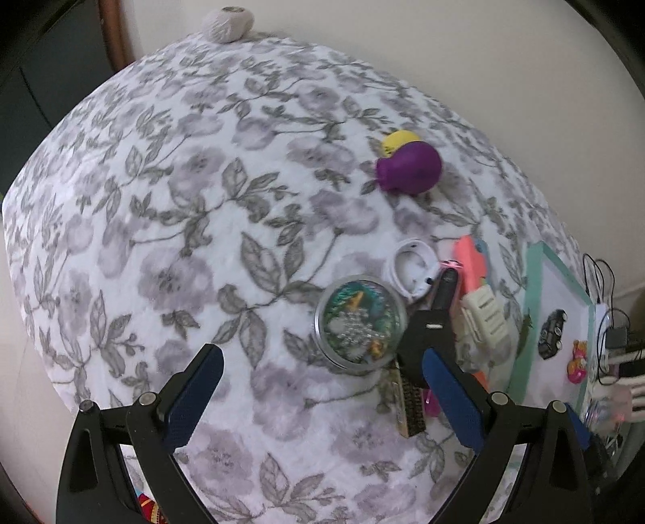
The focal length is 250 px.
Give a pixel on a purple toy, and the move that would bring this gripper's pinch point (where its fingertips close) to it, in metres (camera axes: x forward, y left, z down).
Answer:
[408, 170], offset (0.077, -0.082, -0.135)

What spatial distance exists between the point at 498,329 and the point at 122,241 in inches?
14.01

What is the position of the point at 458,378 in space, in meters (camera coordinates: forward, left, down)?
(0.078, -0.052, 0.038)

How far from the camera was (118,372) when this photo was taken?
15.0cm

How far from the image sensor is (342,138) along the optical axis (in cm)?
25.6

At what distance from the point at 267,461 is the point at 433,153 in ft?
1.021

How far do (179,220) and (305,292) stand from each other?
134 mm

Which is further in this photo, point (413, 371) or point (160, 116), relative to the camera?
point (160, 116)

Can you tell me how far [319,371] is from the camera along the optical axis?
0.601 ft

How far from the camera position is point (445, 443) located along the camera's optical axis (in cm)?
17.8

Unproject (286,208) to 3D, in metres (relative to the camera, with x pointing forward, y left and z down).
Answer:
(0.216, 0.031, -0.061)

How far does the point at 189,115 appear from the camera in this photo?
23.7 cm

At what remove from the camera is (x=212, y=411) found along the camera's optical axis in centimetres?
15.9

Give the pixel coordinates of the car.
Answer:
[552, 334]

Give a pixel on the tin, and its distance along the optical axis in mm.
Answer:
(359,321), 172 mm

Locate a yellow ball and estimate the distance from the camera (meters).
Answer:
(399, 142), 0.221 meters

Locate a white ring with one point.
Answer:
[414, 269]

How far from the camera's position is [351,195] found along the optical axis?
0.233 m

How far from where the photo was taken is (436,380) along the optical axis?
9.3cm

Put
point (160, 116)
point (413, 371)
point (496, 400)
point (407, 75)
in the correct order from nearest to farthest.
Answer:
1. point (496, 400)
2. point (413, 371)
3. point (160, 116)
4. point (407, 75)

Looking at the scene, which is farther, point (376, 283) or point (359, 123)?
point (359, 123)

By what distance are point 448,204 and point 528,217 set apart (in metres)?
0.183

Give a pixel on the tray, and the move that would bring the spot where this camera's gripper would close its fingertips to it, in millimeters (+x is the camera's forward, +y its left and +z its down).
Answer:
(533, 282), offset (100, -271, -28)
